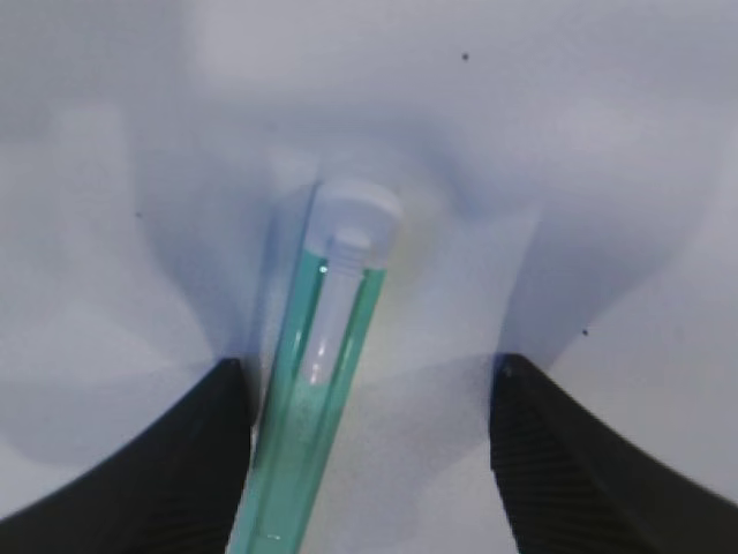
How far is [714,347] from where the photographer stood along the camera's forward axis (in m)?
0.119

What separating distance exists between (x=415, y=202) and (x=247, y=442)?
60mm

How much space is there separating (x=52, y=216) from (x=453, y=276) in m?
0.075

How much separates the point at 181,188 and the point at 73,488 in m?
0.050

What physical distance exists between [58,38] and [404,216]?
0.063 meters

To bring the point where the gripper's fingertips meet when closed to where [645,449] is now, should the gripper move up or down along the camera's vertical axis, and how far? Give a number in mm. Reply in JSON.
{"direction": "down", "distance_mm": 19}

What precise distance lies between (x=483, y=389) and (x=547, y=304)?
0.024 meters

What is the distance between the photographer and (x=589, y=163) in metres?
0.101

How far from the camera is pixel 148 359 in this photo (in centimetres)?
11.7

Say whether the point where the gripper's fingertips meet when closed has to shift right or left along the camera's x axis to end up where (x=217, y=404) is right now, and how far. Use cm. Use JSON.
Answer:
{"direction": "left", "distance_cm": 2.5}

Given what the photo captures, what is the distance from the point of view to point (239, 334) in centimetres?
11.5

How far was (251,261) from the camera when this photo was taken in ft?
0.353

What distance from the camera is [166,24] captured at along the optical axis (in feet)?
0.294

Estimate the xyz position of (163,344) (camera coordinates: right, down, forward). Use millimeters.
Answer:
(-42, 18, 116)

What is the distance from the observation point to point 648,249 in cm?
10.8

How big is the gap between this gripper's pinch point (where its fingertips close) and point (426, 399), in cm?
1.5

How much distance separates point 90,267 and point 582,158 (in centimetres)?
9.3

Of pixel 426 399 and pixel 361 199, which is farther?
pixel 426 399

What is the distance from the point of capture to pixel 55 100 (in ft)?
0.310

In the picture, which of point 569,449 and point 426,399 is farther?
point 426,399

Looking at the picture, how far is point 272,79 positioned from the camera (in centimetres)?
9.3

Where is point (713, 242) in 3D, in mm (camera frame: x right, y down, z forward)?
(65, -2, 108)

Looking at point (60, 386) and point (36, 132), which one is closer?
point (36, 132)

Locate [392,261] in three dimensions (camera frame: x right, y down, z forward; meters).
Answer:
(0.004, 0.001, 0.108)

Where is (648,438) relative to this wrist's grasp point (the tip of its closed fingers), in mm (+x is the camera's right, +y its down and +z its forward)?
(64, 16, 8)
